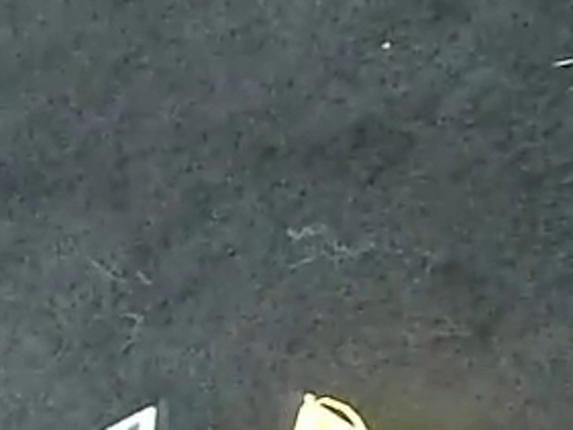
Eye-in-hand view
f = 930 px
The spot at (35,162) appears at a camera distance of 155 millimetres.
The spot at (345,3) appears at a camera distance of 157 millimetres.
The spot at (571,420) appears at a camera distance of 141 millimetres.
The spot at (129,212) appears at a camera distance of 152 millimetres.
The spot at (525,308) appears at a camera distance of 145 millimetres.
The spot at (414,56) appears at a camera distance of 155 millimetres.
